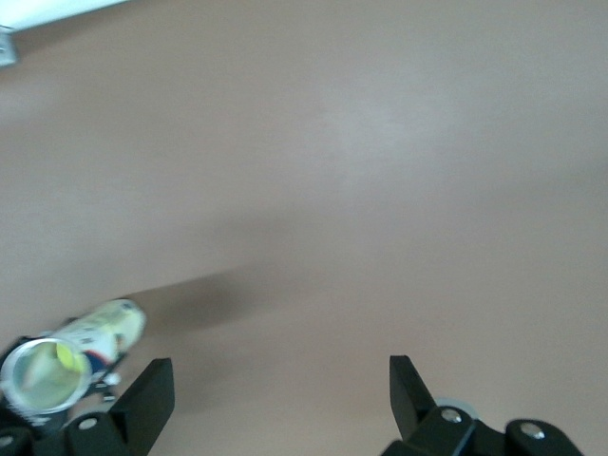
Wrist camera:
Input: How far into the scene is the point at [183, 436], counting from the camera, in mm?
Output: Looks like 605 mm.
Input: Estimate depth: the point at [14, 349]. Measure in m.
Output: It's about 0.383 m away.
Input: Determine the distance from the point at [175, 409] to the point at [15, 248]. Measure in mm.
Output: Around 355 mm.
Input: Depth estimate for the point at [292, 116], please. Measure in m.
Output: The depth is 0.536 m.
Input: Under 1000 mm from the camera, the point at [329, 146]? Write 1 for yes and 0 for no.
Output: 1
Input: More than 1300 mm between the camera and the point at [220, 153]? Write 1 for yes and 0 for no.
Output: 0
